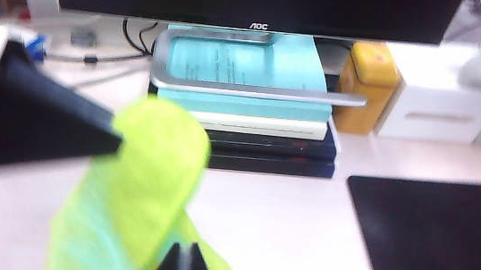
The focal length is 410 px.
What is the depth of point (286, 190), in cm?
59.1
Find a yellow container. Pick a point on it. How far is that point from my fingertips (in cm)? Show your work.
Where the fingertips would meet: pixel (184, 248), depth ~ 9.6 cm
Yellow container: pixel (371, 75), depth ~ 61.5 cm
Forward = object depth - fingertip depth = 61.5 - 9.6 = 51.9 cm
Right of the fingertips ~ 23.4 cm
Down from the fingertips ~ -5.9 cm
Total distance = sqrt(forward**2 + right**2 + down**2) = sqrt(51.9**2 + 23.4**2 + (-5.9)**2) = 57.2 cm
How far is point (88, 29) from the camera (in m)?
0.768
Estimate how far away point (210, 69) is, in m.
0.618
